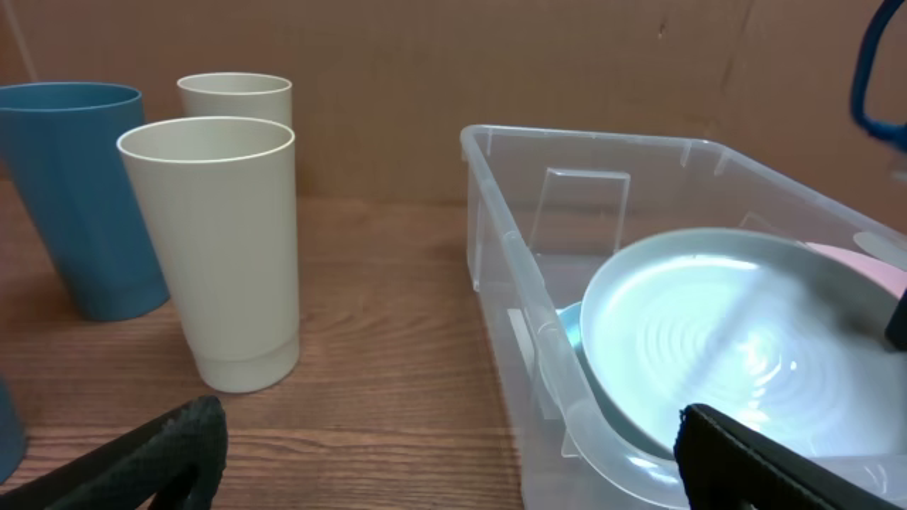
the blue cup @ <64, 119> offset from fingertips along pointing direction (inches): 8.5
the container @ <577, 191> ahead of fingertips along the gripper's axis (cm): 38.9
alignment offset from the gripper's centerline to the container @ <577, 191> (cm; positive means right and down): [12.6, 7.8]
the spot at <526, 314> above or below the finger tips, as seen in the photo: above
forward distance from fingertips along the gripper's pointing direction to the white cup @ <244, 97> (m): 0.306
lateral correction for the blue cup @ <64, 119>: left
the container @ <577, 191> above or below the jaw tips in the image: above
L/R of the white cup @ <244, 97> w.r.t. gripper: left
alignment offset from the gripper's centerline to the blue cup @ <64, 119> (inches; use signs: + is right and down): [-9.4, -1.0]
